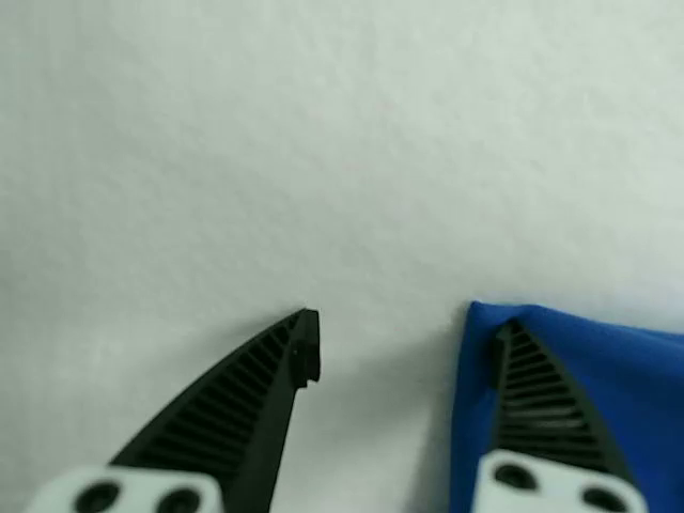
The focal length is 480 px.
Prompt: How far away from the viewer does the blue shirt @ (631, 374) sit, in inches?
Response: I'd say 5.0 in.

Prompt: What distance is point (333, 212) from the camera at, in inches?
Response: 5.3 in.

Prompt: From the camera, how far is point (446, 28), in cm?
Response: That's 12.1 cm.

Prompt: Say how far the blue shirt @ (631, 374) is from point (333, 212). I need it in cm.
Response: Just about 8.9 cm.

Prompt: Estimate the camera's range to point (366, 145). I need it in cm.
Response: Maybe 12.8 cm.

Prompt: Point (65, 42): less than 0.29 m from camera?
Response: Yes

